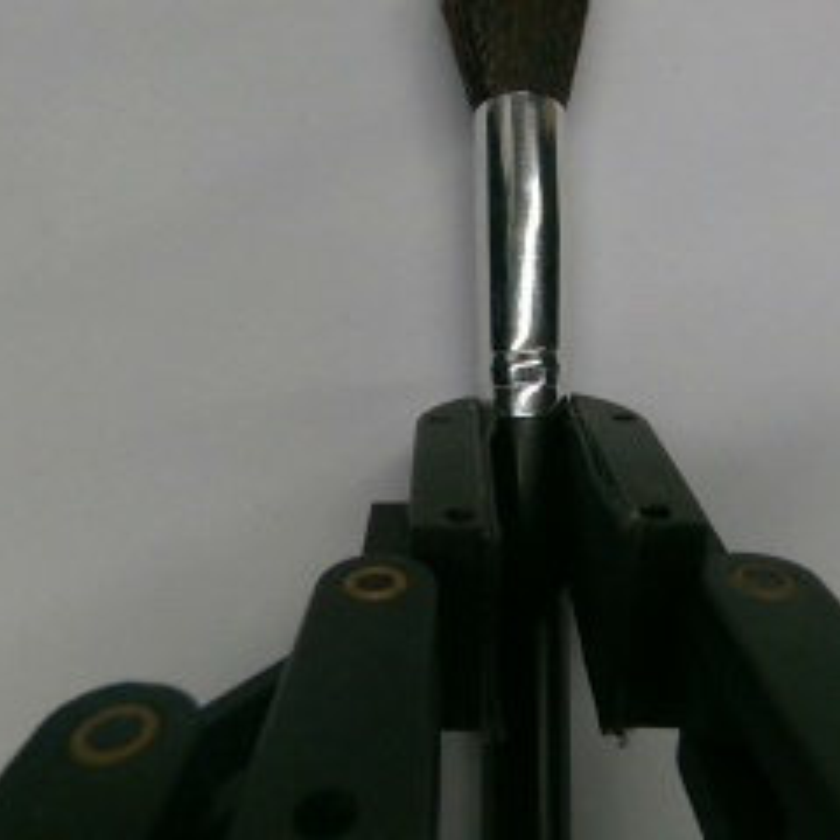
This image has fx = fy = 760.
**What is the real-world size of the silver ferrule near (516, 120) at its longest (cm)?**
4.0

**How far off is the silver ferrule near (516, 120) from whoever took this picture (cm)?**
9.3

